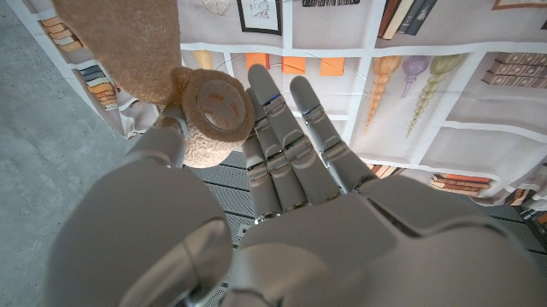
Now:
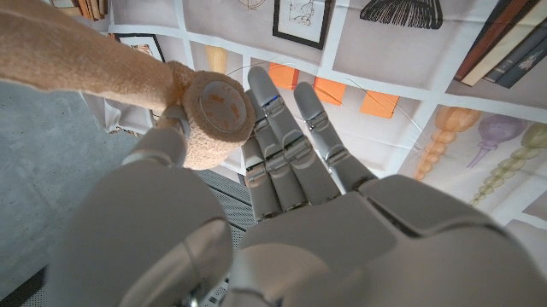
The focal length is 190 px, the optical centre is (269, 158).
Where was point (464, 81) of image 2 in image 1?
[384, 37]
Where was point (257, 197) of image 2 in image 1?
moved
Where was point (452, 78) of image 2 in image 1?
[376, 37]
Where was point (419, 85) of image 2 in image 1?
[356, 46]
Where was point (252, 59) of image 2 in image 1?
[231, 54]
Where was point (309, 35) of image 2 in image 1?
[270, 25]
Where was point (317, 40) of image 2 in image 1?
[276, 28]
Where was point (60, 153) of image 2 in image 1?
[93, 165]
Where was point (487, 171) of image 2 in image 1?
[416, 97]
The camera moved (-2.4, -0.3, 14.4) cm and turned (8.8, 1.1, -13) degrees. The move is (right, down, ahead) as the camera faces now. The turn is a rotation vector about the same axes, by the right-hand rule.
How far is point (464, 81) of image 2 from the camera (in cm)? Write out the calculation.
Match in image 1: (384, 37)
Lens distortion: small, but non-square pixels can throw off triangulation
Depth ≈ 29.8 cm
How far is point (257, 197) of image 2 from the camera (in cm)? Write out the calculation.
Match in image 1: it moved, so can't triangulate
Depth ≈ 11.7 cm
